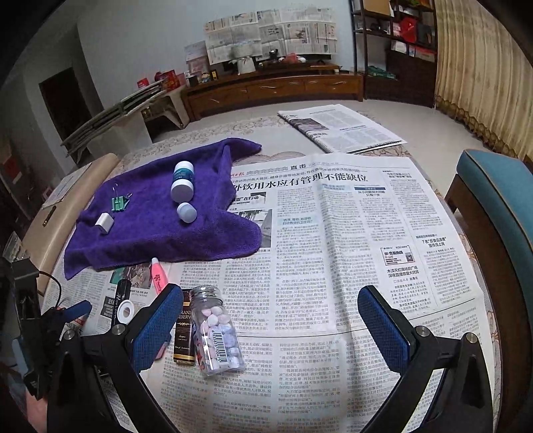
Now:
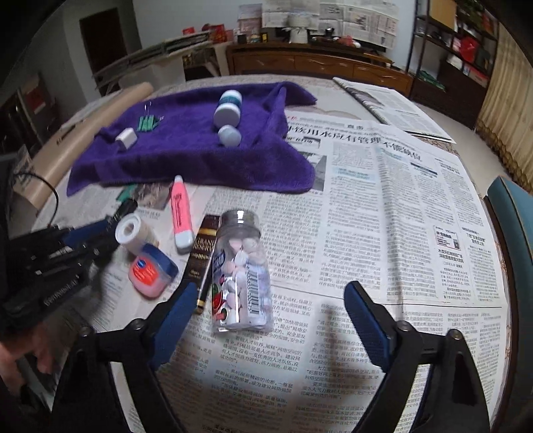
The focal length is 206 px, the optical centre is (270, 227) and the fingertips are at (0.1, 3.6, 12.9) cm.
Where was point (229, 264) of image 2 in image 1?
[204, 326]
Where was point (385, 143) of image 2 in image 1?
[327, 175]
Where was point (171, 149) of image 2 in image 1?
[142, 236]
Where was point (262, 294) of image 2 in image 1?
[231, 345]
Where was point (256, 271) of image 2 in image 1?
[222, 330]
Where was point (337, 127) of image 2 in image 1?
[281, 172]
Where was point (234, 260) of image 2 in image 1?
[207, 322]
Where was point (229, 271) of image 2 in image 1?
[204, 331]
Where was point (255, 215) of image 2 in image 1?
[214, 287]
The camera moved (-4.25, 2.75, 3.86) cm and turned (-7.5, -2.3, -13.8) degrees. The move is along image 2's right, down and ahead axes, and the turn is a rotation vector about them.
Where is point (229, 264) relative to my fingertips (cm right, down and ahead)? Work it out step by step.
In image 1: (204, 326)
Lens distortion: too large to triangulate
Depth ~ 11.7 cm
Right of the camera = (x - centre x) * depth / focal length = (229 - 270) * 11.7 / 206 = -2.3 cm
Down from the camera = (y - centre y) * depth / focal length = (264 - 227) * 11.7 / 206 = 2.1 cm
Offset = (right, down, depth) - fingertips = (-2.3, 2.1, 11.7) - (0.1, 3.6, 12.9) = (-2.4, -1.5, -1.2) cm
Would closing now pinch that exact spot? maybe
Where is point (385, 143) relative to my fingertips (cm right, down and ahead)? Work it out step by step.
In image 1: (327, 175)
Lens distortion: too large to triangulate
Depth ~ 23.2 cm
Right of the camera ~ 15.7 cm
Down from the camera ~ -11.6 cm
Offset = (right, down, depth) - fingertips = (15.7, -11.6, 23.2) - (0.1, 3.6, 12.9) = (15.6, -15.2, 10.3) cm
Would closing now pinch that exact spot? no
